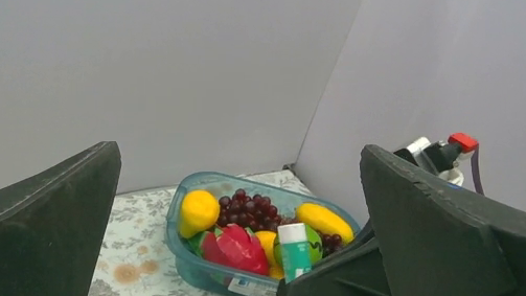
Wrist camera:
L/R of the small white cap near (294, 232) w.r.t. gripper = Right.
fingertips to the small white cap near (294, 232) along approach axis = 3.7 cm.
